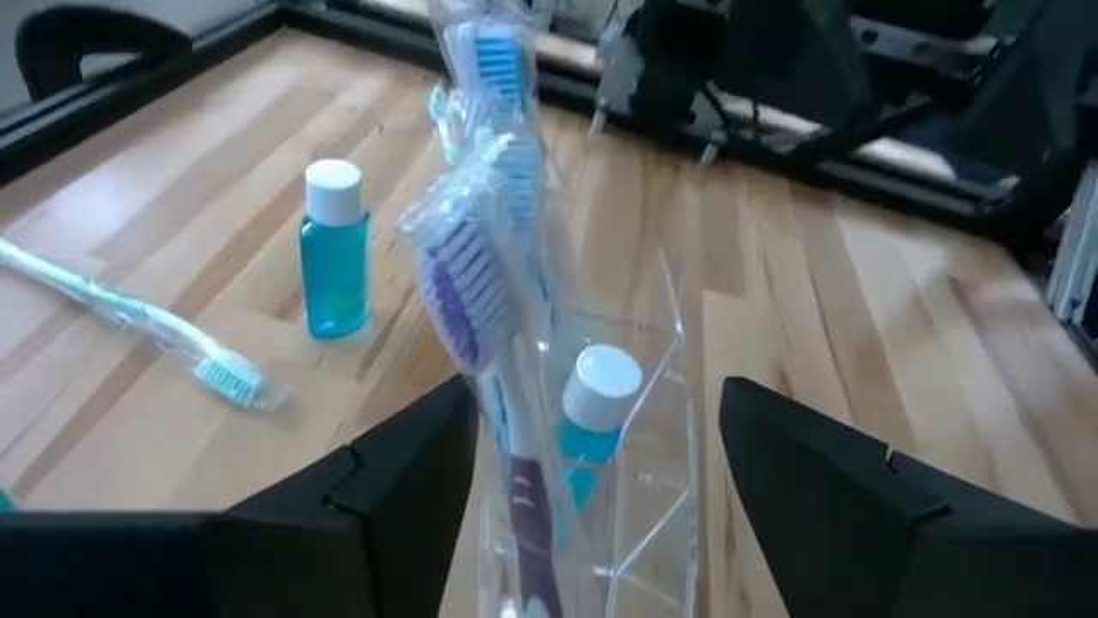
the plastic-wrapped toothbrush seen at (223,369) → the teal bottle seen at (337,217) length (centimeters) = 9
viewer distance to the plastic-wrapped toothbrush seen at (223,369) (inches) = 10
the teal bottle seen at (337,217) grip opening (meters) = 0.03
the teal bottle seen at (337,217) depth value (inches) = 9
